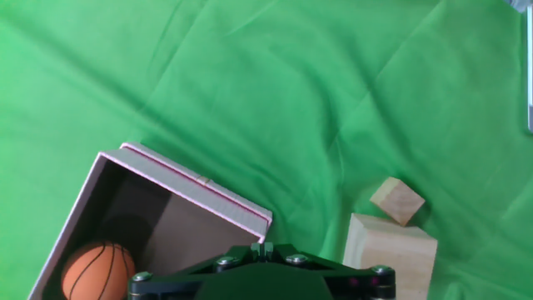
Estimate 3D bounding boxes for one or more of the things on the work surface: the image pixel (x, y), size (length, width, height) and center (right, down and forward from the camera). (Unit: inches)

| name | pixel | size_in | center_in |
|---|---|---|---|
| wooden block | [394, 197] | [1.4, 1.2, 1.1] | [4.8, 1.8, 14.1] |

